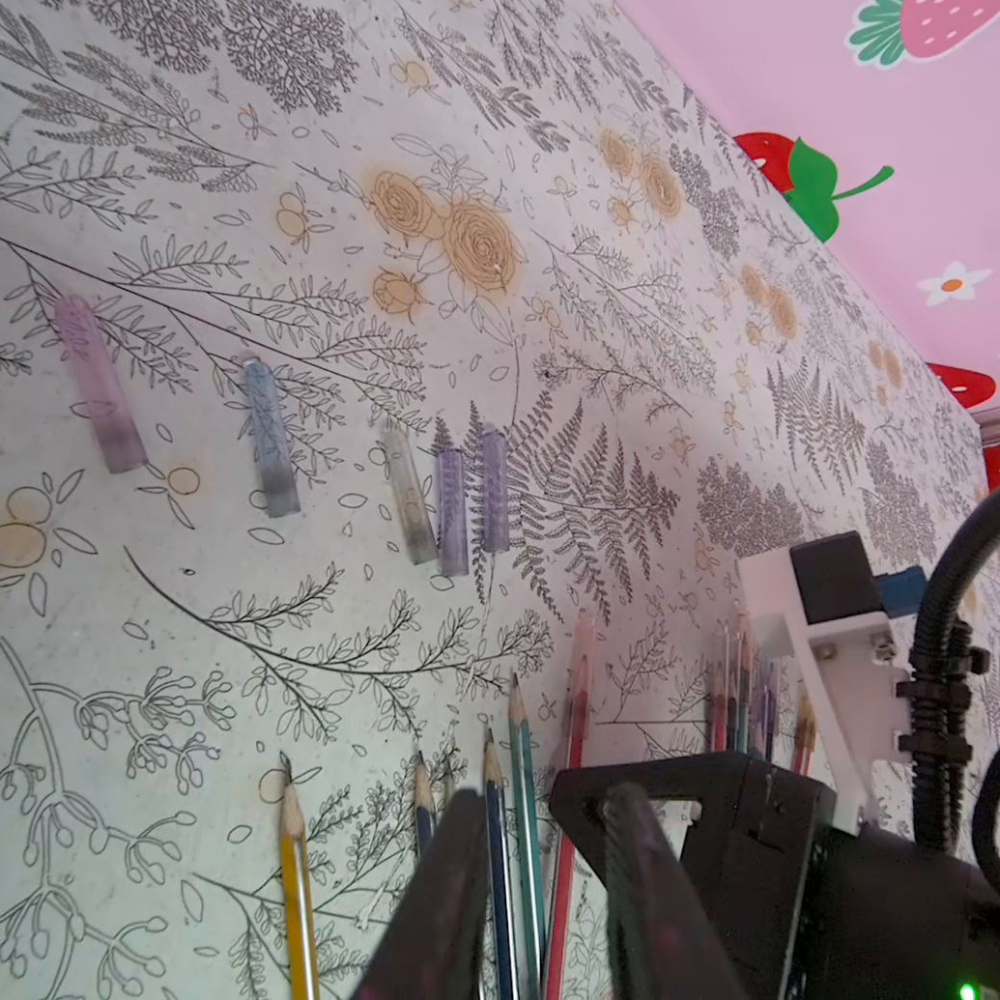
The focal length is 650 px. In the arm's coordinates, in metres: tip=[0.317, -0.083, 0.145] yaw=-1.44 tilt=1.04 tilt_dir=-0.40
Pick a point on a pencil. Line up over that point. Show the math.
Pencil: pixel (299, 897)
Where the gripper would land: (254, 762)
Error right in the picture ≈ 0.018 m
Error up in the picture ≈ -0.034 m
Picture right, in the arm's axes = (cos(yaw), sin(yaw)) = (cos(-1.44), sin(-1.44)) = (0.130, -0.991)
Picture up, in the arm's axes = (-sin(yaw), cos(yaw)) = (0.991, 0.130)
Move = error right × picture right + error up × picture up = 0.018 × (0.130, -0.991) + (-0.034) × (0.991, 0.130) = (-0.031, -0.022) m
Target = tip + move = (0.317, -0.083) + (-0.031, -0.022) = (0.286, -0.105) m
Distance to move = √((-0.031)² + (-0.022)²) = 0.038 m
Already lined up (within 0.02 m)? 0.038 ≥ 0.02, so no
